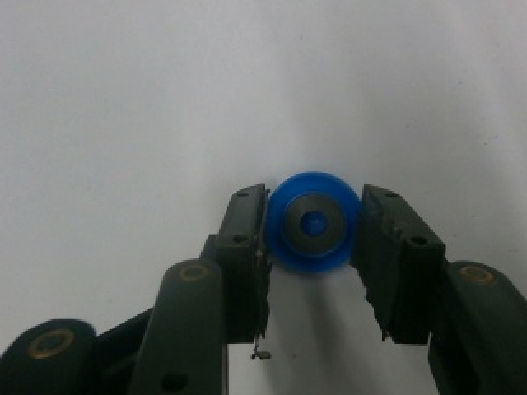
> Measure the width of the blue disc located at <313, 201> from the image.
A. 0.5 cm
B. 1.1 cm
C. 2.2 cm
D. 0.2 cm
C. 2.2 cm
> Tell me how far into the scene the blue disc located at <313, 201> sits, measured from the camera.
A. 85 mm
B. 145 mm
A. 85 mm
